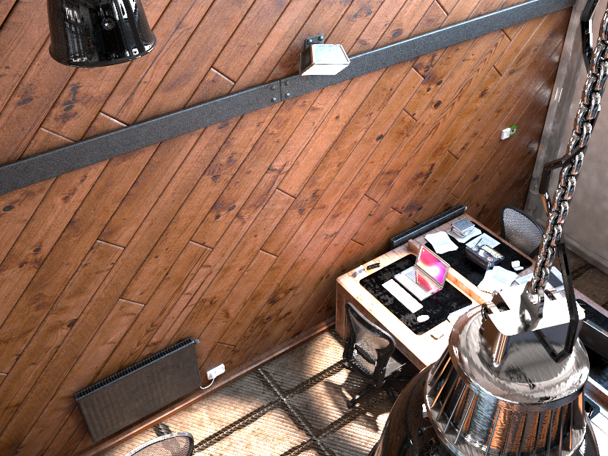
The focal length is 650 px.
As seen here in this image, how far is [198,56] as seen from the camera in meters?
4.23

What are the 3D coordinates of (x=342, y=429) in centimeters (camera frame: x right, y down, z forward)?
(34, 177, 574)

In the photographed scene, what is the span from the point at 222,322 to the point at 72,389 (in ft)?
4.28

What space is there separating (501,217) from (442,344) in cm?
176

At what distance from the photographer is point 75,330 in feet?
15.9

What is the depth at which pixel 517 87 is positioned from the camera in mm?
6440

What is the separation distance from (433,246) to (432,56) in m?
1.92

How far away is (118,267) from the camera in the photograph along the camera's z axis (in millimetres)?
4757

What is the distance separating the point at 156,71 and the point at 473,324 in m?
3.53

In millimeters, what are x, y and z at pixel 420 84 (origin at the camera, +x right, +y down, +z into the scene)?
(1006, -1244, 5584)

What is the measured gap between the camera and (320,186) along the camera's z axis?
5538 mm

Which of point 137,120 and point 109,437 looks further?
point 109,437

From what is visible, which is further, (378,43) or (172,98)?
(378,43)

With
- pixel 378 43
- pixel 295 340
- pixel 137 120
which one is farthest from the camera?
pixel 295 340

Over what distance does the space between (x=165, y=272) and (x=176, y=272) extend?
3.8 inches

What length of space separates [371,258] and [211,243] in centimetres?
198

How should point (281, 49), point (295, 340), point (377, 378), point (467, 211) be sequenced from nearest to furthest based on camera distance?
1. point (281, 49)
2. point (377, 378)
3. point (295, 340)
4. point (467, 211)

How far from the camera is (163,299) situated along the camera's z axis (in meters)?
5.18

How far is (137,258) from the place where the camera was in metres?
4.81

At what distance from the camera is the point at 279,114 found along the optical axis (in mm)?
4861

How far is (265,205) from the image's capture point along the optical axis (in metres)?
5.28

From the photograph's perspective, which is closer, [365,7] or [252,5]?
[252,5]

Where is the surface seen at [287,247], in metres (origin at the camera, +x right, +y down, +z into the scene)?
(-0.14, 0.17, 5.70)
